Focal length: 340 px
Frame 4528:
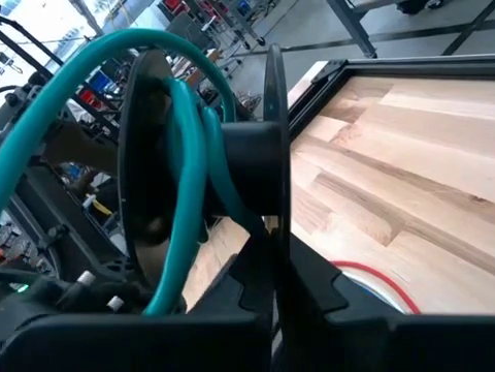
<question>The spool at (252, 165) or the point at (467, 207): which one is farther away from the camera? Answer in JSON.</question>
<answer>{"answer": "point at (467, 207)"}</answer>
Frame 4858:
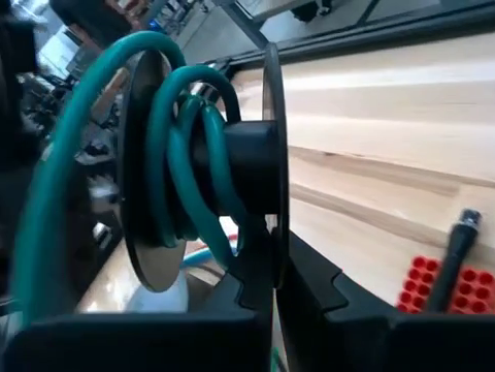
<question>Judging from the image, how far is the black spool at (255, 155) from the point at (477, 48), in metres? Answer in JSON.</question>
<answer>{"answer_m": 0.294}</answer>
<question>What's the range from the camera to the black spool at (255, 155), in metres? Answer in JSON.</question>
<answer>{"answer_m": 0.100}</answer>
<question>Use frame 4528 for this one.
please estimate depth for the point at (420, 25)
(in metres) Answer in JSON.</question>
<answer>{"answer_m": 2.153}</answer>
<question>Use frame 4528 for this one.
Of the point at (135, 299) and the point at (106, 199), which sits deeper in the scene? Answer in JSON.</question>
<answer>{"answer": "point at (106, 199)"}</answer>
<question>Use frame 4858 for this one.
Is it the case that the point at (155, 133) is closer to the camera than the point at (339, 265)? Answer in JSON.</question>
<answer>{"answer": true}</answer>
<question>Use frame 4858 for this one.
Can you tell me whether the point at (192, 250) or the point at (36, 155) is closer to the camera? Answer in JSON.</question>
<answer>{"answer": "point at (36, 155)"}</answer>
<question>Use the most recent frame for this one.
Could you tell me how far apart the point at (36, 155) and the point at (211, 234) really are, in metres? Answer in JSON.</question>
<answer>{"answer_m": 0.092}</answer>
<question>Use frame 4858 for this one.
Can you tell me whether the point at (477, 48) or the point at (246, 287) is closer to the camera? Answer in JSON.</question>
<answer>{"answer": "point at (246, 287)"}</answer>
